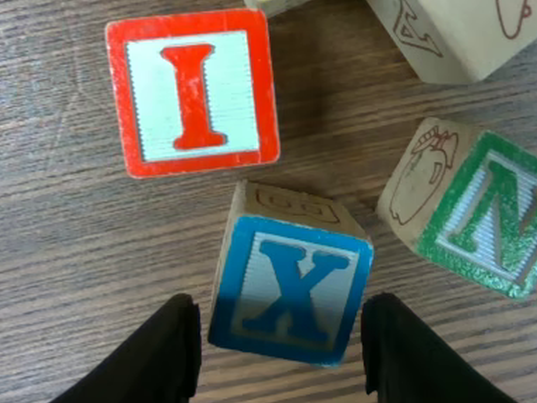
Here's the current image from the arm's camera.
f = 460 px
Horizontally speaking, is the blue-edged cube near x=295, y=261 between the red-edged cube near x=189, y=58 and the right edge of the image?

yes

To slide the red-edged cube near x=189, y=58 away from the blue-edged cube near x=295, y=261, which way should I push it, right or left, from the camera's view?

left

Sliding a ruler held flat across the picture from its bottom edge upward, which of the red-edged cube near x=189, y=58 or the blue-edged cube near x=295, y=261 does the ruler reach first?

the blue-edged cube

